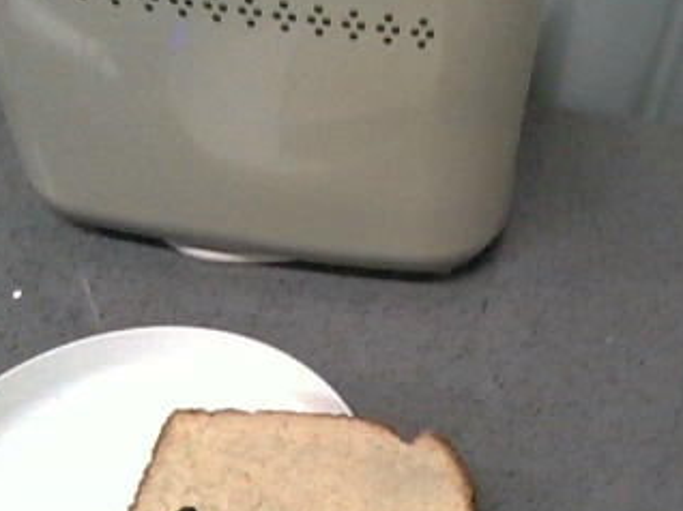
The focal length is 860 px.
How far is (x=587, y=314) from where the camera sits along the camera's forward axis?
1.415 feet

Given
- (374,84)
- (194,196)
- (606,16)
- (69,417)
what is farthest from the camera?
(606,16)

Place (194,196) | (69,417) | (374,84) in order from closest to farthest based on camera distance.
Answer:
(374,84), (69,417), (194,196)

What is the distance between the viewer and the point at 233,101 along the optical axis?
38.1 centimetres

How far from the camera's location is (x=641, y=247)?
18.48 inches

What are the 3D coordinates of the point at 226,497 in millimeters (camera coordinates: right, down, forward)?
(-44, 94, 333)

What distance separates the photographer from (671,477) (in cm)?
35.9

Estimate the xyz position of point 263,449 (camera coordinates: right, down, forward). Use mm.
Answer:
(-31, 78, 347)

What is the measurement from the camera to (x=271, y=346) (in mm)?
420

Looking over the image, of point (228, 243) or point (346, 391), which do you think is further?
point (228, 243)

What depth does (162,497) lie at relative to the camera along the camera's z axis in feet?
1.105

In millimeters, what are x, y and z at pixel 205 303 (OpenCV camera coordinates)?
(-67, 25, 440)

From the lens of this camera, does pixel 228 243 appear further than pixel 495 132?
Yes

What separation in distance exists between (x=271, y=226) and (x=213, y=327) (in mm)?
57

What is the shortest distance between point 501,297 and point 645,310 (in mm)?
77

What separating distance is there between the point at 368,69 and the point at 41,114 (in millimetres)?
156

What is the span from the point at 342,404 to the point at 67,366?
4.84 inches

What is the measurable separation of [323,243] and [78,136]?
120 mm

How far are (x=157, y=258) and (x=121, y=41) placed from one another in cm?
12.6

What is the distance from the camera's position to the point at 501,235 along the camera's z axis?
0.476 m

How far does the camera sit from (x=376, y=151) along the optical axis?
38.5 centimetres

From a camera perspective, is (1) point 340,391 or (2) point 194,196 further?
(2) point 194,196

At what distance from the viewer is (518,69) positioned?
0.371 meters
